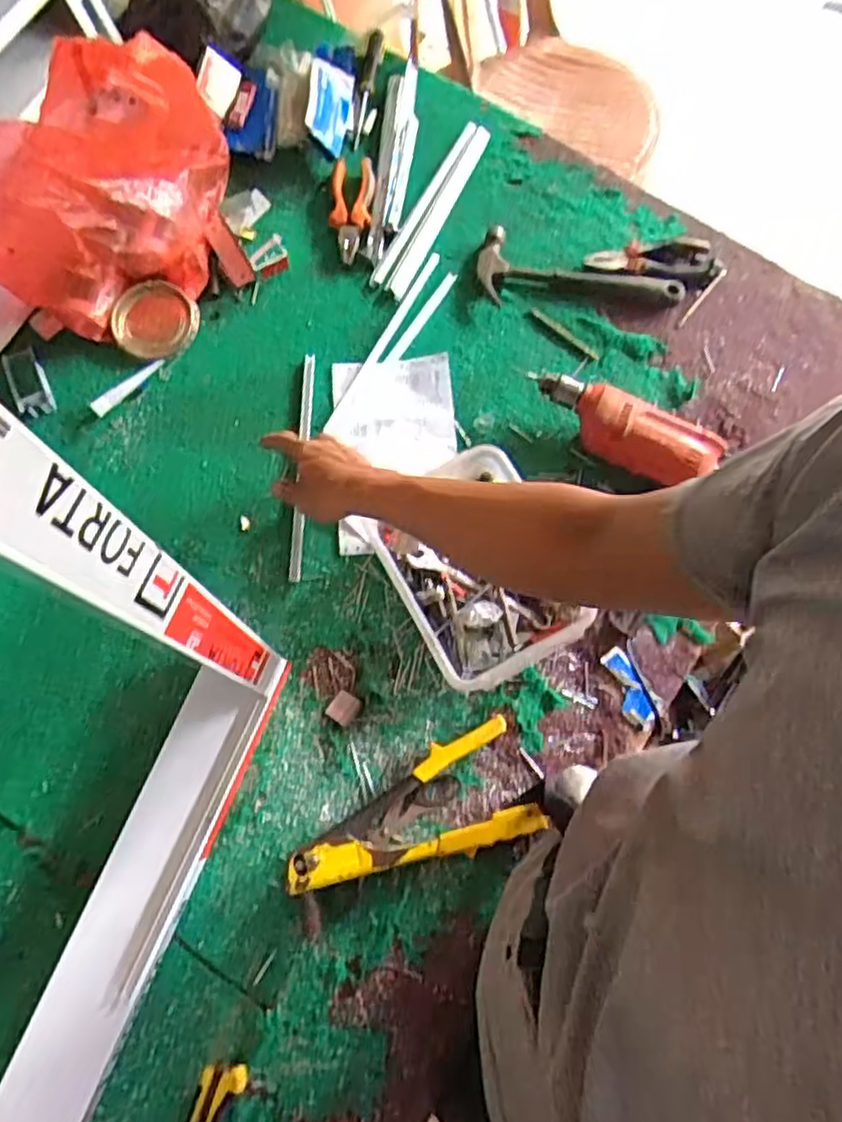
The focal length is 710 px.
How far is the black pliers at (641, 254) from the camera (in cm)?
88.5
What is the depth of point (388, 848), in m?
0.660
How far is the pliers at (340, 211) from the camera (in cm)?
89.5
